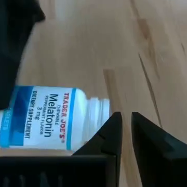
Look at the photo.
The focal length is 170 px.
side offset from the gripper to the bottle seen at (44, 118)	6.2 cm to the left
remaining stroke from the fingertips to the bottle seen at (44, 118)	1.6 cm
